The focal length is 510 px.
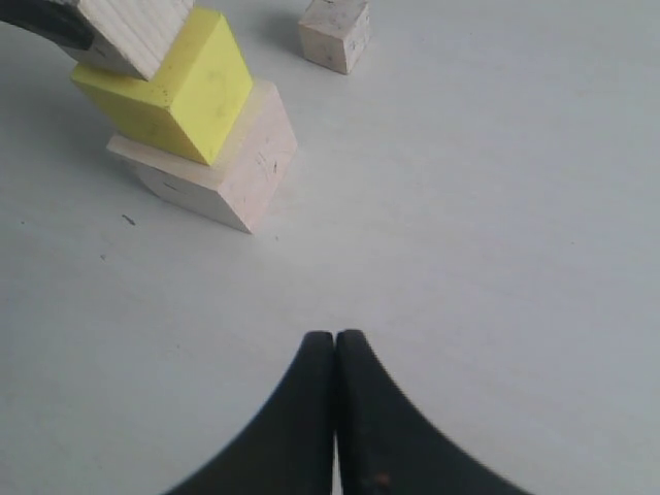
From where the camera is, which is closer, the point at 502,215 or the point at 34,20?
the point at 34,20

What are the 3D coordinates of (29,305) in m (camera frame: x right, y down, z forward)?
(-0.220, 0.057, 0.377)

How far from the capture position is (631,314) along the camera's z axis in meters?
0.31

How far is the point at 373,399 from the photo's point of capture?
83 mm

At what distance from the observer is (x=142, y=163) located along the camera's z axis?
312 mm

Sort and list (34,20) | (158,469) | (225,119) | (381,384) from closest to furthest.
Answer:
(381,384)
(34,20)
(225,119)
(158,469)

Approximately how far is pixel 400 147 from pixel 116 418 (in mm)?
270

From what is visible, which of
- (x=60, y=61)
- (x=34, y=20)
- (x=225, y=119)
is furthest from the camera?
(x=60, y=61)

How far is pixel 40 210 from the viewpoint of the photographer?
1.328ft

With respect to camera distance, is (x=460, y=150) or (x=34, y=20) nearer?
(x=34, y=20)

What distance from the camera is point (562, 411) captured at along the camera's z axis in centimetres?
30.1

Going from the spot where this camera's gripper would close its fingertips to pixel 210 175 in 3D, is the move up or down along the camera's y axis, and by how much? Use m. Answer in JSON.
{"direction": "up", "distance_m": 0.064}

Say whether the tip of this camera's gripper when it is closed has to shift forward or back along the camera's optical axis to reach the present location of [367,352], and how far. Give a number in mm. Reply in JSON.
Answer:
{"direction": "back", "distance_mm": 22}

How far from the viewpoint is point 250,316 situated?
0.35m

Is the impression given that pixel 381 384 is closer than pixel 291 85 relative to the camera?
Yes

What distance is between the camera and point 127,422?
1.103 ft

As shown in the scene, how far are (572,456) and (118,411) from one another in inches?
11.12

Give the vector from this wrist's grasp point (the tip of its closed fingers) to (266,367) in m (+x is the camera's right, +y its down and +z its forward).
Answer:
(-0.042, 0.058, 0.215)

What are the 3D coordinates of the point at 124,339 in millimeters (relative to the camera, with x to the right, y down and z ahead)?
(-142, 78, 357)

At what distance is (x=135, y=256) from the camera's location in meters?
0.38

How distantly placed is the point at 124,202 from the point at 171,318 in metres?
0.10

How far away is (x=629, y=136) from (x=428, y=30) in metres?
0.17

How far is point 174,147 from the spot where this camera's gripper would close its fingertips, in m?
0.21

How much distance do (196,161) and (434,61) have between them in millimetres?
208

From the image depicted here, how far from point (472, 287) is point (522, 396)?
0.233ft

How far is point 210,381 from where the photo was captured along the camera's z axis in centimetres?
33.7

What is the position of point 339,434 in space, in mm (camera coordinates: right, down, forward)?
(2, 41, 100)
